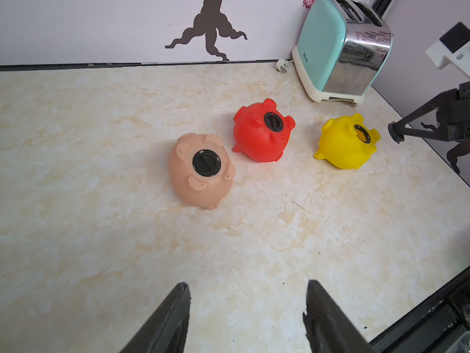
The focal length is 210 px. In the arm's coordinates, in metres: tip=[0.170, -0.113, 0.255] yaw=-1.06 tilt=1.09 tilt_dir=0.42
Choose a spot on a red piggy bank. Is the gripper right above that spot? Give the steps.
Red piggy bank: at (262, 130)
Where the gripper would land: (216, 320)
Offset right in the image ≈ 0.058 m
Offset up in the image ≈ 0.273 m
Image right, in the arm's axes = (cos(yaw), sin(yaw)) = (cos(-1.06), sin(-1.06)) = (0.489, -0.872)
Image up, in the arm's axes = (-sin(yaw), cos(yaw)) = (0.872, 0.489)
Move = offset right * image right + offset up * image up = 0.058 * (0.489, -0.872) + 0.273 * (0.872, 0.489) = (0.266, 0.083) m
Target = tip + move = (0.170, -0.113) + (0.266, 0.083) = (0.436, -0.030) m
Length of the move = sqrt(0.266^2 + 0.083^2) = 0.279 m
Lined up (within 0.02 m)? 0.279 >= 0.02, so no
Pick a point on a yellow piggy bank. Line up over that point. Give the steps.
Yellow piggy bank: at (346, 141)
Where the gripper would land: (216, 320)
Offset right in the image ≈ 0.237 m
Offset up in the image ≈ 0.284 m
Image right, in the arm's axes = (cos(yaw), sin(yaw)) = (cos(-1.06), sin(-1.06)) = (0.489, -0.872)
Image up, in the arm's axes = (-sin(yaw), cos(yaw)) = (0.872, 0.489)
Move = offset right * image right + offset up * image up = 0.237 * (0.489, -0.872) + 0.284 * (0.872, 0.489) = (0.364, -0.068) m
Target = tip + move = (0.170, -0.113) + (0.364, -0.068) = (0.534, -0.181) m
Length of the move = sqrt(0.364^2 + (-0.068)^2) = 0.370 m
Lined up before the move (within 0.02 m)? 0.370 >= 0.02, so no
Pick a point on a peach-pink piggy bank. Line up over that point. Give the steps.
Peach-pink piggy bank: at (201, 168)
Where the gripper would land: (216, 320)
Offset right in the image ≈ -0.041 m
Offset up in the image ≈ 0.178 m
Image right, in the arm's axes = (cos(yaw), sin(yaw)) = (cos(-1.06), sin(-1.06)) = (0.489, -0.872)
Image up, in the arm's axes = (-sin(yaw), cos(yaw)) = (0.872, 0.489)
Move = offset right * image right + offset up * image up = -0.041 * (0.489, -0.872) + 0.178 * (0.872, 0.489) = (0.135, 0.123) m
Target = tip + move = (0.170, -0.113) + (0.135, 0.123) = (0.305, 0.010) m
Length of the move = sqrt(0.135^2 + 0.123^2) = 0.183 m
Lined up before the move (within 0.02 m)? 0.183 >= 0.02, so no
